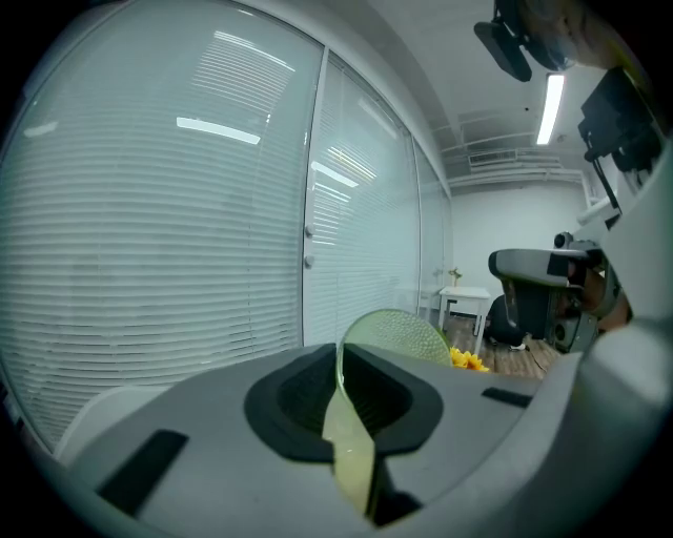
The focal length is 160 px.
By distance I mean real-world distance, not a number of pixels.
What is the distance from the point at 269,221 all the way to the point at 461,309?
401.3 centimetres

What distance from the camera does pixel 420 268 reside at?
128.3cm

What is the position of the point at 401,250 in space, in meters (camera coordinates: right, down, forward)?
(0.416, -0.112, 1.002)

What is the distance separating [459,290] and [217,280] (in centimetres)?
246.3

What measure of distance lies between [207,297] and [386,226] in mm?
847

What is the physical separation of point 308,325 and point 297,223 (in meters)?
0.32

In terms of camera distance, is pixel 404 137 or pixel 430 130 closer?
pixel 404 137

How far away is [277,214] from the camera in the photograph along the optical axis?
1.387 feet

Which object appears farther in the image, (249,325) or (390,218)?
(390,218)

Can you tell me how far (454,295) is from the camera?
5.350ft

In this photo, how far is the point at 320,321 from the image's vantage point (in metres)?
0.55

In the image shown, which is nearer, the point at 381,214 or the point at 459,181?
the point at 381,214

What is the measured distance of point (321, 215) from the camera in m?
0.53

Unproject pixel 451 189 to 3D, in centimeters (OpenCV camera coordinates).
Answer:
(263.9, -181.6, 300.5)

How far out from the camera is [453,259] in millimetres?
2987

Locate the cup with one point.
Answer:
(396, 335)

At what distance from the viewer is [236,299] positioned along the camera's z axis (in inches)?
14.06

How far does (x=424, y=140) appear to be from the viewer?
148.1 cm
